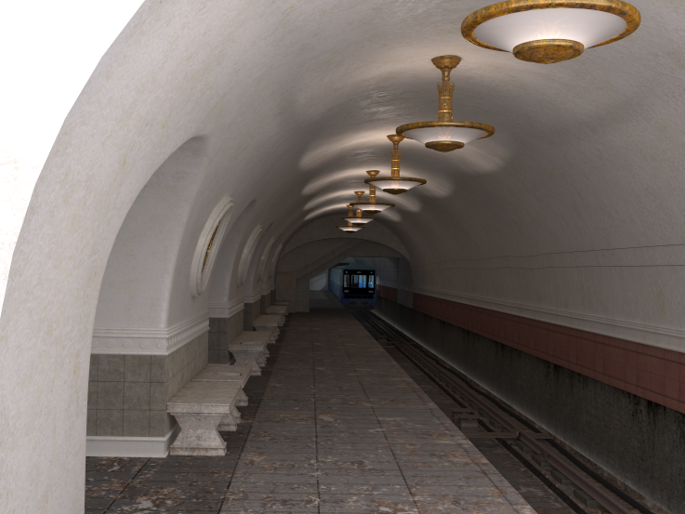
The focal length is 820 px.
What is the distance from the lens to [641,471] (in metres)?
10.7

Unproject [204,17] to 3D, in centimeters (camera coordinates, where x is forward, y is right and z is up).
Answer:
(436, -73, 127)

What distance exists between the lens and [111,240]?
5.12m

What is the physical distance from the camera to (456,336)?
24005 millimetres

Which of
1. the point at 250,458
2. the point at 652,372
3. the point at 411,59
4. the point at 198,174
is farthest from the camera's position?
the point at 652,372

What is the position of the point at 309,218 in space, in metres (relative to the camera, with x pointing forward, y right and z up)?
(29.45, -1.16, 1.36)

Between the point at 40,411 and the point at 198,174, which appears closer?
the point at 40,411

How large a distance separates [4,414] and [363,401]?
8115mm

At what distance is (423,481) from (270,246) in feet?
47.1

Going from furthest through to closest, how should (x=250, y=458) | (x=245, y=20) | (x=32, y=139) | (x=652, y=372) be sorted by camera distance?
(x=652, y=372) → (x=250, y=458) → (x=32, y=139) → (x=245, y=20)

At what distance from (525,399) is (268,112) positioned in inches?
412

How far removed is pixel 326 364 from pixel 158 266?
8286 millimetres

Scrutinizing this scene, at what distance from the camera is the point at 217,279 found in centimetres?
1384

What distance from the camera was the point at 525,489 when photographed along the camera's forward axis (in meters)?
11.4

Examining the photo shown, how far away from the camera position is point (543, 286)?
14.8 metres

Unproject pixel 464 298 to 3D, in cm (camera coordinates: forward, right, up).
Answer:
(2237, 329, -113)

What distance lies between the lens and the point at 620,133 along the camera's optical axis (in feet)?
28.8

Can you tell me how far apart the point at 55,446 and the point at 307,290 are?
3045 cm

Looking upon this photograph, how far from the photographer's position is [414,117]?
38.6ft

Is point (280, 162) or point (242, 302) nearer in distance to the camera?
point (280, 162)

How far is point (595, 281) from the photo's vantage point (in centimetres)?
1206

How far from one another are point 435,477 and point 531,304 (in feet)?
29.1

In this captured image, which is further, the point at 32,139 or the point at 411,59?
the point at 411,59
